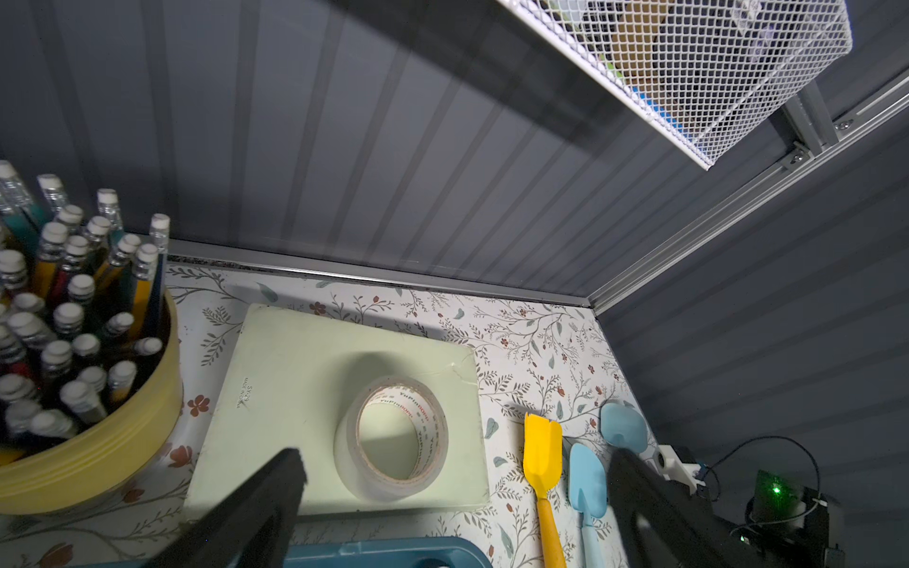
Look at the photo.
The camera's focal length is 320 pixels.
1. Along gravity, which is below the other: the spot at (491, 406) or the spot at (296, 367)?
the spot at (491, 406)
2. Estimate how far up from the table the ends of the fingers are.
about 277mm
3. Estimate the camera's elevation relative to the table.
about 368mm
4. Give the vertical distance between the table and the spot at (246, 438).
about 41mm
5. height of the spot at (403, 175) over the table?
about 150mm
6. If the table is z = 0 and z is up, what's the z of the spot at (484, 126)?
about 241mm
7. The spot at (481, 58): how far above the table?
about 293mm
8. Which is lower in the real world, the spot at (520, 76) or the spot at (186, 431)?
the spot at (186, 431)
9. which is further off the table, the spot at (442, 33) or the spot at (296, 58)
the spot at (442, 33)
